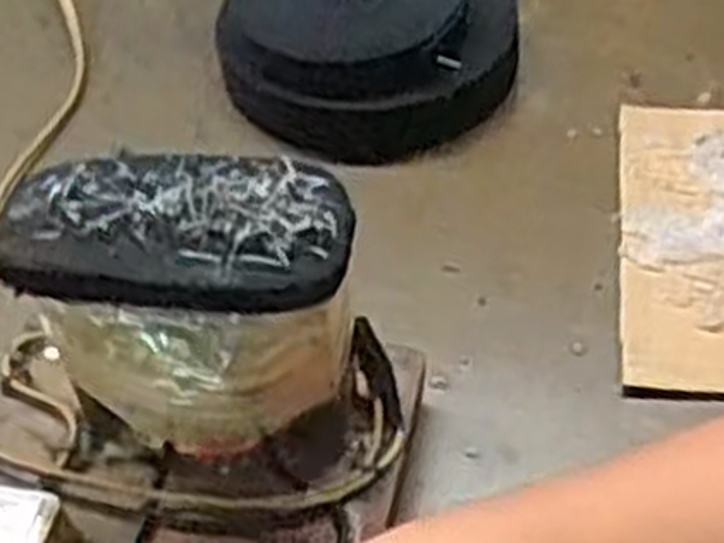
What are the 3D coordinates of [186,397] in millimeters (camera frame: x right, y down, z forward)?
(-51, 37, 382)

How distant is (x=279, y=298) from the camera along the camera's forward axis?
0.36m

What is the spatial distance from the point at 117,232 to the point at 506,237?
0.21m

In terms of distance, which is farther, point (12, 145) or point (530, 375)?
point (12, 145)

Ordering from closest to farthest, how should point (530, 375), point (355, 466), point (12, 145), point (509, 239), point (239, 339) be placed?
1. point (239, 339)
2. point (355, 466)
3. point (530, 375)
4. point (509, 239)
5. point (12, 145)

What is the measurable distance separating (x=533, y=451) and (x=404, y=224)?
12.1cm

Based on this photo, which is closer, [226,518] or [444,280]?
[226,518]

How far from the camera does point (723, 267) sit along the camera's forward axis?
507 millimetres

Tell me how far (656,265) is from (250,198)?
20.4cm

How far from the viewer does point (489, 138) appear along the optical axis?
567 mm

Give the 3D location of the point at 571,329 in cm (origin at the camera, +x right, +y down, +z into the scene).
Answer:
(8.1, 2.2, 49.6)

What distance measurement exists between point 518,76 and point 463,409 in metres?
0.18

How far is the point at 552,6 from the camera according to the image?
2.065 feet

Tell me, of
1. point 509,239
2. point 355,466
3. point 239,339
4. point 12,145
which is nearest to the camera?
point 239,339

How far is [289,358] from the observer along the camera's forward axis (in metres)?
0.38

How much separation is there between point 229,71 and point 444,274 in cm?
13.5

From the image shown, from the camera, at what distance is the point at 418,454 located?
0.46 meters

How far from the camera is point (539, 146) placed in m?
0.56

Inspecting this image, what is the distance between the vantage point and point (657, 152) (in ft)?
1.82

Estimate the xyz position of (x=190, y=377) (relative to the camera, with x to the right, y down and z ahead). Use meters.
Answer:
(-0.050, 0.031, 0.381)

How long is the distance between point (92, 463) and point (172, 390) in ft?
0.21

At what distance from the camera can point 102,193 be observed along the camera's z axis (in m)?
0.38
